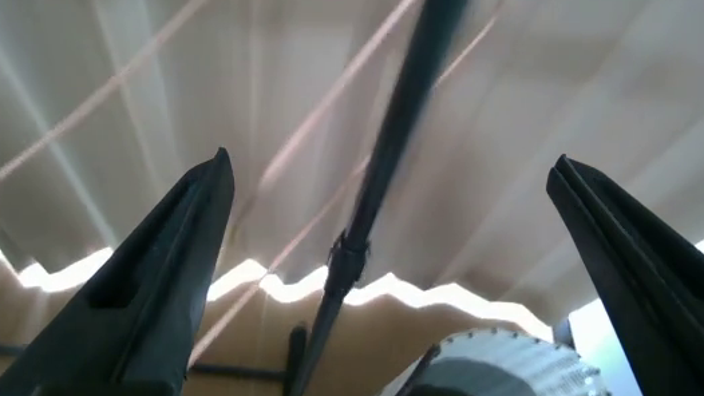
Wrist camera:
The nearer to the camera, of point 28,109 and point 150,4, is point 150,4.
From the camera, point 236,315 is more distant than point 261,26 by 0.481 meters.
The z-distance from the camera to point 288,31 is 0.558 meters.
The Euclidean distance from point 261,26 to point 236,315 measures 0.706 meters.
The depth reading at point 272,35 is 0.561 meters.
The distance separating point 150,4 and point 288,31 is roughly 0.164 meters.
